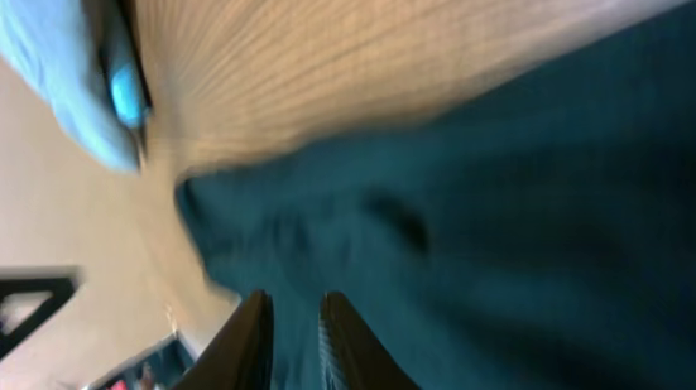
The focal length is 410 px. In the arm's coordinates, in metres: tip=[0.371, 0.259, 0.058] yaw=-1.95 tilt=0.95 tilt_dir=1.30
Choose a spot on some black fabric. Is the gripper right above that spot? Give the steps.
Black fabric: at (495, 224)
Where the gripper would land: (485, 201)
Error right in the picture ≈ 0.006 m
Error up in the picture ≈ -0.006 m
Picture right, in the arm's axes = (cos(yaw), sin(yaw)) = (cos(-1.95), sin(-1.95)) = (-0.370, -0.929)
Picture up, in the arm's axes = (-sin(yaw), cos(yaw)) = (0.929, -0.370)
Move = error right × picture right + error up × picture up = 0.006 × (-0.370, -0.929) + (-0.006) × (0.929, -0.370) = (-0.008, -0.003) m
Target = tip + move = (0.371, 0.259) + (-0.008, -0.003) = (0.363, 0.256) m
Length of the move = √((-0.008)² + (-0.003)²) = 0.009 m
Lined up (within 0.02 m)? 0.009 < 0.02, so yes
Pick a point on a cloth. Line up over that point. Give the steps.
Cloth: at (52, 4)
Where the gripper would land: (485, 201)
Error right in the picture ≈ -0.407 m
Error up in the picture ≈ 0.017 m
Picture right, in the arm's axes = (cos(yaw), sin(yaw)) = (cos(-1.95), sin(-1.95)) = (-0.370, -0.929)
Picture up, in the arm's axes = (-sin(yaw), cos(yaw)) = (0.929, -0.370)
Move = error right × picture right + error up × picture up = -0.407 × (-0.370, -0.929) + 0.017 × (0.929, -0.370) = (0.166, 0.372) m
Target = tip + move = (0.371, 0.259) + (0.166, 0.372) = (0.537, 0.631) m
Length of the move = √(0.166² + 0.372²) = 0.407 m
Lined up before moving (within 0.02 m)? 0.407 ≥ 0.02, so no
